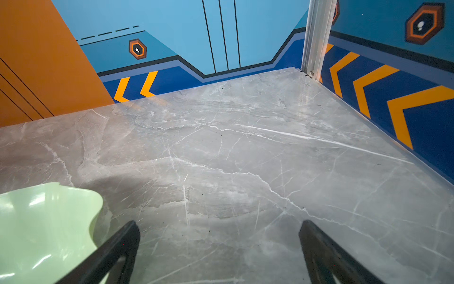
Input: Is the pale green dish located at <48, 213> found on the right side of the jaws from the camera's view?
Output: No.
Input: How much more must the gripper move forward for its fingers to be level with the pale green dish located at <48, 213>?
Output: 5.9 centimetres.
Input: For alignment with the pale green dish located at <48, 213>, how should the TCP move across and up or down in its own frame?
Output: 18.4 centimetres to the left / 5.7 centimetres down.
